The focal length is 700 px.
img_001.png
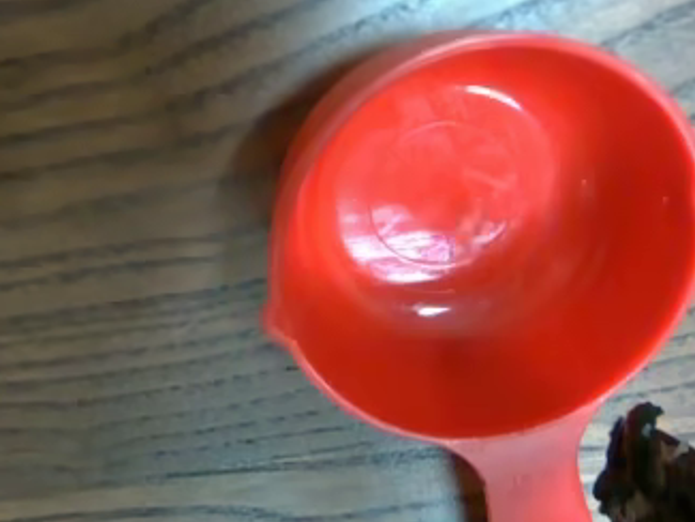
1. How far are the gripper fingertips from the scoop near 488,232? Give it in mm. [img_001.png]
The distance from the fingertips to the scoop near 488,232 is 57 millimeters.
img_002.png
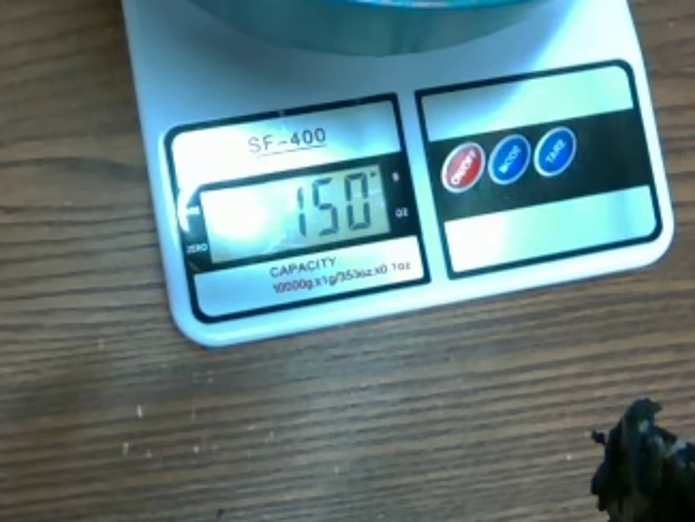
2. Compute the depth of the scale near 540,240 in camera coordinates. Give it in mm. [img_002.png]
The camera is separated from the scale near 540,240 by 204 millimeters.
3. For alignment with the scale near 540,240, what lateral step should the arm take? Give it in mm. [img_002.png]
Taken left-right from the claw, the scale near 540,240 is located 75 millimeters to the right.
